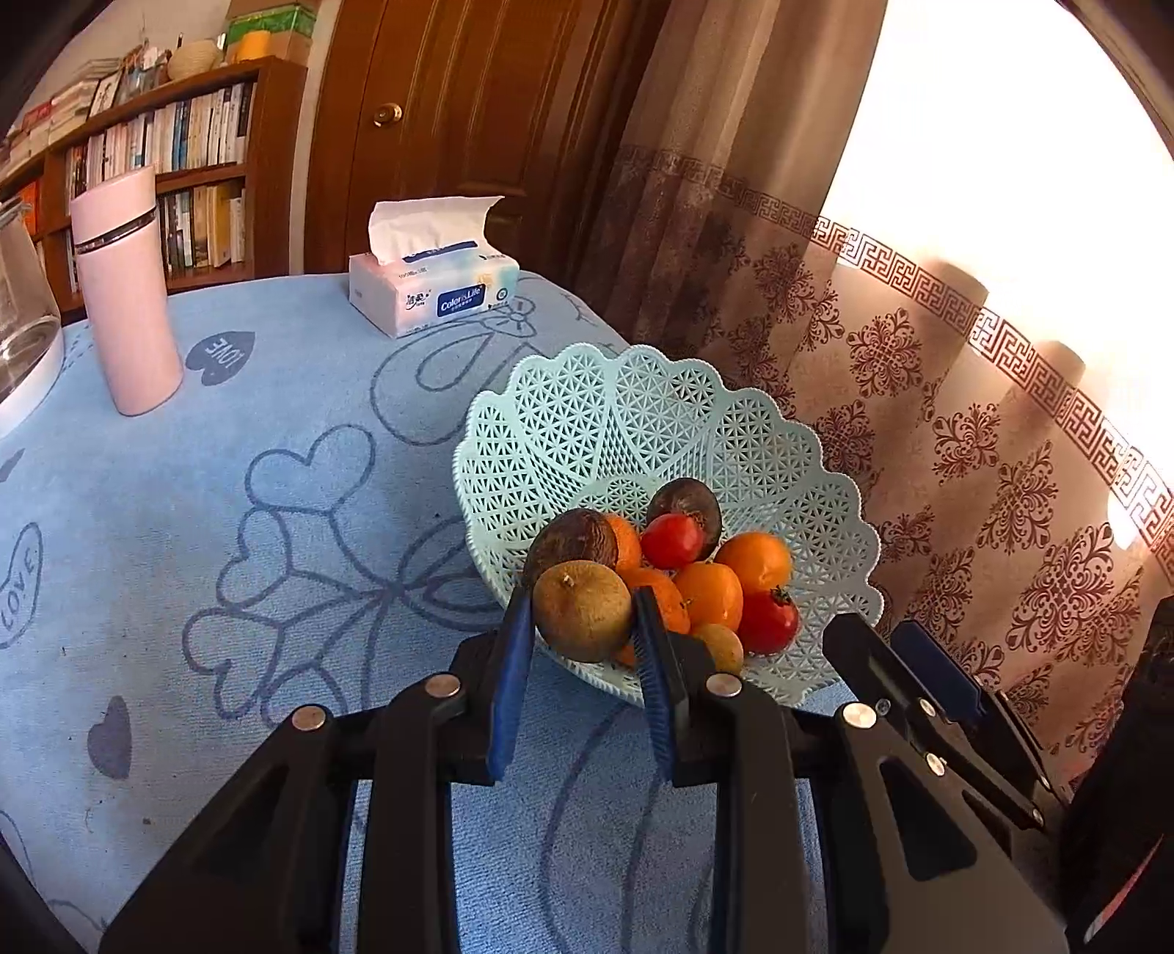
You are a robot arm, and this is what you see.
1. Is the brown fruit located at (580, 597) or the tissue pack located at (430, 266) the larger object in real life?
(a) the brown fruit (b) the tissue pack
b
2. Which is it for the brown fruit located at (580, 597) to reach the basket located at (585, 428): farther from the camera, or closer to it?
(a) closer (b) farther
b
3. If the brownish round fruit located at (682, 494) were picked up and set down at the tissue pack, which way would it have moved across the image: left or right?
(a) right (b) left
b
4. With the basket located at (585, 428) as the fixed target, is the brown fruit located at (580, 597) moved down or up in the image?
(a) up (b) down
a
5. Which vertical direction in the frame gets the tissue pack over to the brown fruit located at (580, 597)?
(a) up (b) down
b
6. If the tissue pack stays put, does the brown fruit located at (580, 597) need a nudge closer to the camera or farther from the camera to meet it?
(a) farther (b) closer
a
